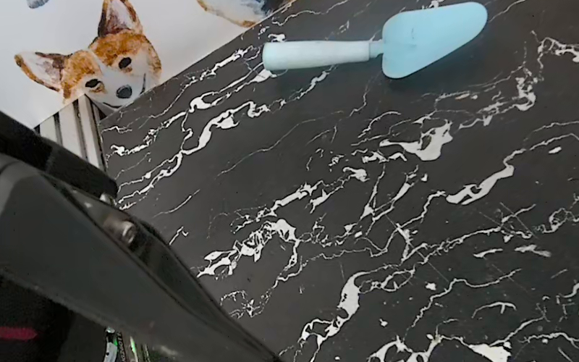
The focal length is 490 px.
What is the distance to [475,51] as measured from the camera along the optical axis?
44.6 centimetres

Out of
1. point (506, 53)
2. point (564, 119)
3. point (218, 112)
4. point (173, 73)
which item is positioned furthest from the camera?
point (173, 73)

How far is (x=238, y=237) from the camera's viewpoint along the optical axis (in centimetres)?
42.6

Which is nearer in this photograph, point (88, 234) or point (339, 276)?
point (88, 234)

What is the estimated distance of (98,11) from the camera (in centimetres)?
51.5

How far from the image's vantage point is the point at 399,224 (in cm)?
39.2

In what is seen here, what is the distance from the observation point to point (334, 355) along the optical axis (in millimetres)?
358

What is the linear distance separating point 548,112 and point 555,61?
0.153 ft

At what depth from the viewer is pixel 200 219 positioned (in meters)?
0.45

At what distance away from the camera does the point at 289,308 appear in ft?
1.26

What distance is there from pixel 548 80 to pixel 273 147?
22.7 centimetres

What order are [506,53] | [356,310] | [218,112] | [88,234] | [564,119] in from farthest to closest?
1. [218,112]
2. [506,53]
3. [564,119]
4. [356,310]
5. [88,234]

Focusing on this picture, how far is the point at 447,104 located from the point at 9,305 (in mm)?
386

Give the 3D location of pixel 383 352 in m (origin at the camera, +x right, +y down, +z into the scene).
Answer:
(0.064, 0.114, 0.350)

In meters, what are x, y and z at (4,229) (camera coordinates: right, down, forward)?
(-0.059, 0.009, 0.094)

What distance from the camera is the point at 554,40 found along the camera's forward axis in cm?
42.8

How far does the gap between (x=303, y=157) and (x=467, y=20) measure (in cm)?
17.4

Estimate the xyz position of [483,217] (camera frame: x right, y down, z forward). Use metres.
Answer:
(0.139, 0.026, 0.377)

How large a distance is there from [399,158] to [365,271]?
9.5 centimetres

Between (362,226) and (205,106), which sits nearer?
(362,226)

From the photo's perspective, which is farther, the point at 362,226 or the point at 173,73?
the point at 173,73

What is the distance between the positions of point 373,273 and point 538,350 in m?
0.11

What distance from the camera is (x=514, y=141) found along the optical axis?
1.305 feet
